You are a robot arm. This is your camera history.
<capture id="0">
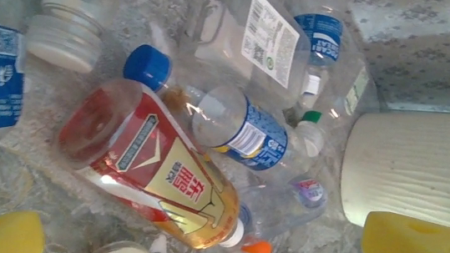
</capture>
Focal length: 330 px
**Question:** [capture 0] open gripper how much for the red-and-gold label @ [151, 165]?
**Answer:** Approx. 2.2 inches.

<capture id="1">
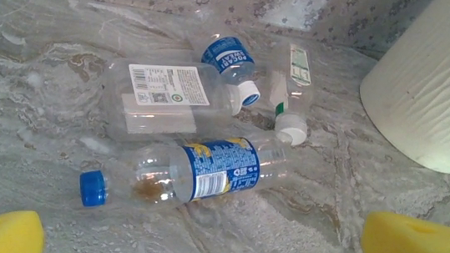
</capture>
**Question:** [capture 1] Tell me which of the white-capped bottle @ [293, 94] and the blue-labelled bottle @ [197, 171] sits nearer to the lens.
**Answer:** The blue-labelled bottle.

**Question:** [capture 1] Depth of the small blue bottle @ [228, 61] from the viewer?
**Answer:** Approx. 16.8 inches.

